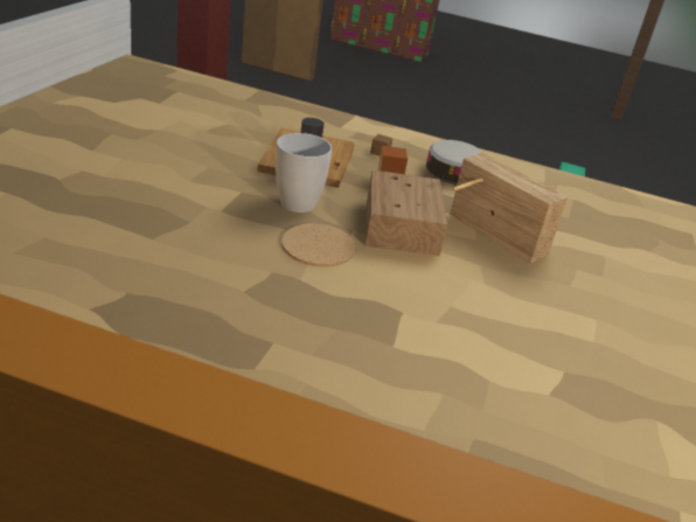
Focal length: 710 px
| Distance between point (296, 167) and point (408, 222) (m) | 0.147 |
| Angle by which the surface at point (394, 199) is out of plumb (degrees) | 89 |
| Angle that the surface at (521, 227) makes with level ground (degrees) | 90 |
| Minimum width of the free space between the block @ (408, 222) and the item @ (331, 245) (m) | 0.013 |
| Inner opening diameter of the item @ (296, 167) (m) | 0.064 |
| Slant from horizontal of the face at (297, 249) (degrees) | 1 |
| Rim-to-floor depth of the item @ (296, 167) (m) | 0.077 |
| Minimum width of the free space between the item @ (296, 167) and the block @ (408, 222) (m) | 0.056 |
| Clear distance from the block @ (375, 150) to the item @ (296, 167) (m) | 0.173 |
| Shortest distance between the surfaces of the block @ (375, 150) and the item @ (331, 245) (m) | 0.235 |
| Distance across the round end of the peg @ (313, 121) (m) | 0.030 |
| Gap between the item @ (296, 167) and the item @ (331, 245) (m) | 0.031 |
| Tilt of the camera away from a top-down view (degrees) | 57 |
